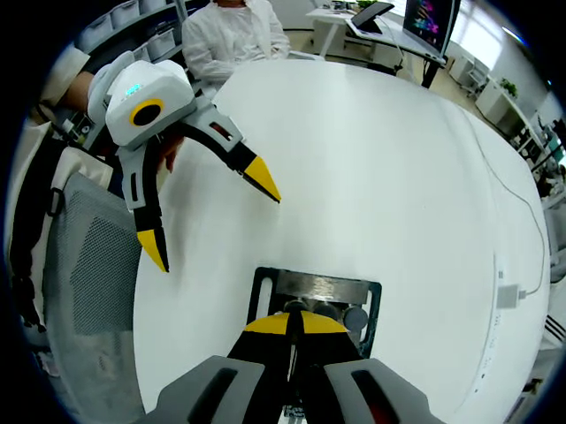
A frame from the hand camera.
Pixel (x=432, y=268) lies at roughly 184 mm from the camera.
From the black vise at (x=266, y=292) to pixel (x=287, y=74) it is 430 mm.
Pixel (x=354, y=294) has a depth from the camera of 144 mm.
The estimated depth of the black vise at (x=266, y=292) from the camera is 188 mm.
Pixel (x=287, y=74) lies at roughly 323 mm from the camera.
